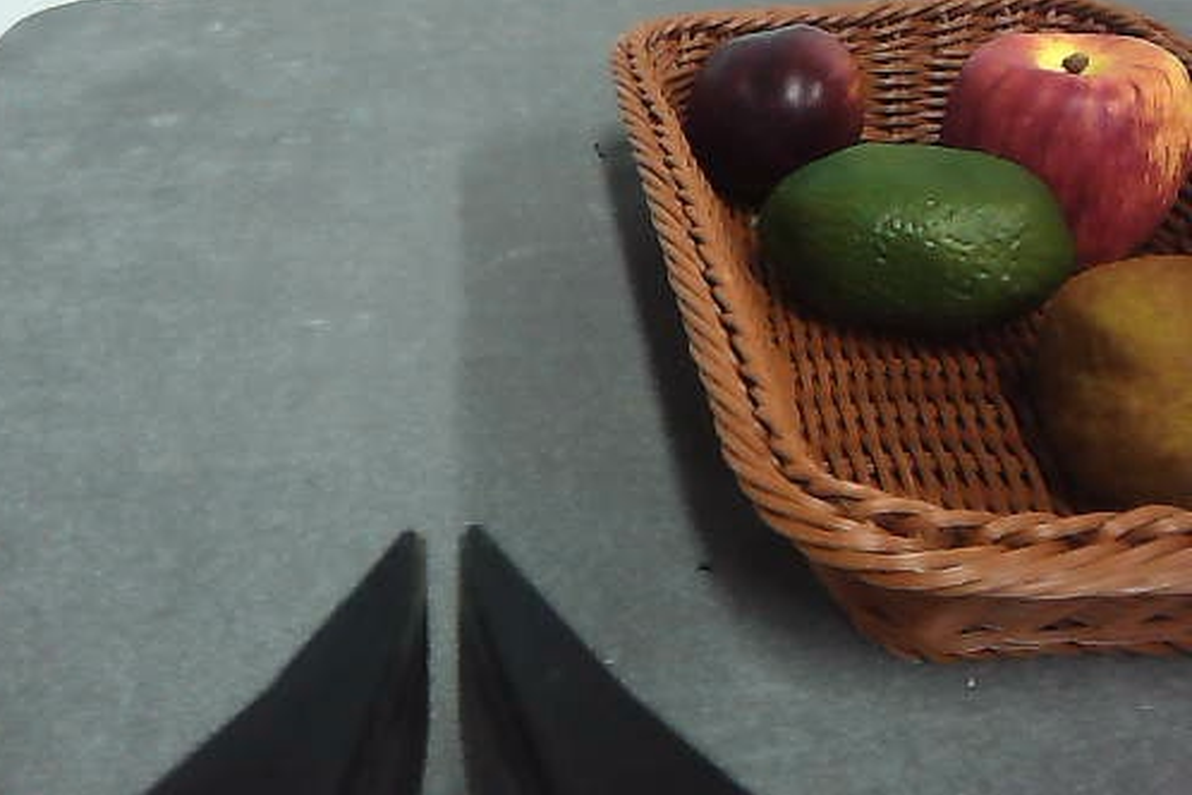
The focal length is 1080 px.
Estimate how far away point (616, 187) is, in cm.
44.4
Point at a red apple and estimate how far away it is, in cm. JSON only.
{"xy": [1087, 108], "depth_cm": 31.5}
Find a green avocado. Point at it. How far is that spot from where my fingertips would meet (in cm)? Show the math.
Where the fingertips would meet: at (452, 562), depth ≈ 12.3 cm
Green avocado: at (896, 238), depth ≈ 29.5 cm
Ahead = object depth - fingertip depth = 29.5 - 12.3 = 17.2 cm
Right of the fingertips ≈ 12.1 cm
Down from the fingertips ≈ -4.7 cm
Total distance = sqrt(ahead^2 + right^2 + down^2) = sqrt(17.2^2 + 12.1^2 + (-4.7)^2) = 21.5 cm
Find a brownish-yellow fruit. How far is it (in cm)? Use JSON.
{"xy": [1114, 336], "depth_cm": 24.8}
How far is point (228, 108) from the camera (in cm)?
54.3
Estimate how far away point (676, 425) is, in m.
0.317
